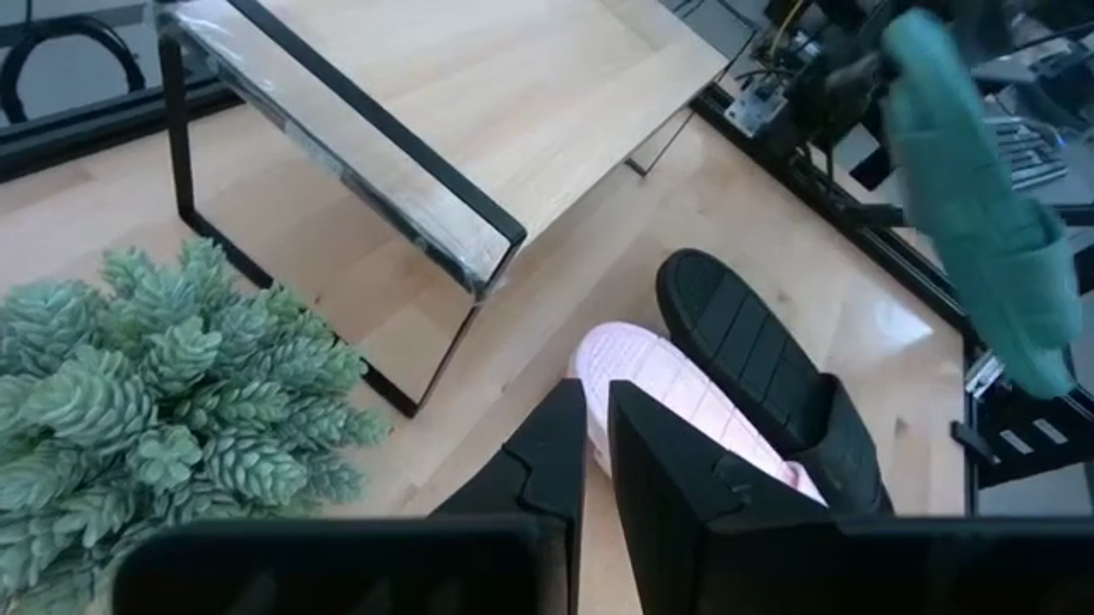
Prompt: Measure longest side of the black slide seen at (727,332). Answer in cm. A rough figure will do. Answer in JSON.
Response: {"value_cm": 27}

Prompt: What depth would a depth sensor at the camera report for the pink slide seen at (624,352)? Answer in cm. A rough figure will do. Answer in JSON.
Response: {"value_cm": 39}

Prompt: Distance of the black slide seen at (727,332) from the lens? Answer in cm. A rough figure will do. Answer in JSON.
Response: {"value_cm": 42}

